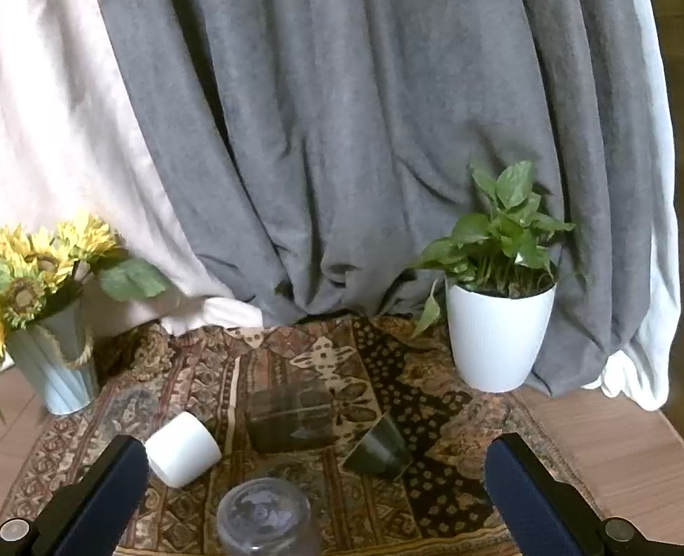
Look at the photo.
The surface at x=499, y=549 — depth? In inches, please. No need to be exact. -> I'd say 13 inches.
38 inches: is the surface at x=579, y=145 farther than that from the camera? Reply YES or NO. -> NO
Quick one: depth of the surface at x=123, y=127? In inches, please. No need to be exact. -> About 22 inches.
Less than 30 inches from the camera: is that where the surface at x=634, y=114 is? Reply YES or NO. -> YES
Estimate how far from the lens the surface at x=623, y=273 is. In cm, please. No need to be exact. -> It's roughly 44 centimetres from the lens.
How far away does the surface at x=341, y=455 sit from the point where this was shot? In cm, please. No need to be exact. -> Maybe 45 centimetres.
